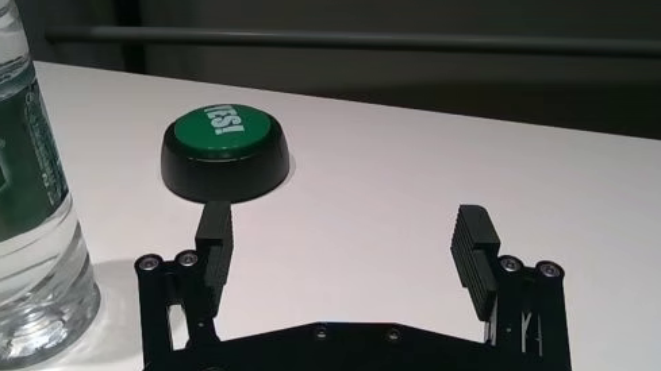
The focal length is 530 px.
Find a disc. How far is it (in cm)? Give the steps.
Position in the image: (226, 151)
Edges: (161, 153), (288, 153)
Apparent span = 288 - 161 = 127 px
True span ≈ 8.1 cm
Depth = focal length · true span / apparent span = 530 · 8.1 / 127 = 33.8 cm
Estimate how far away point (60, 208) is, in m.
0.205
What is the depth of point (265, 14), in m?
0.879
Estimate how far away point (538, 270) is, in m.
0.141
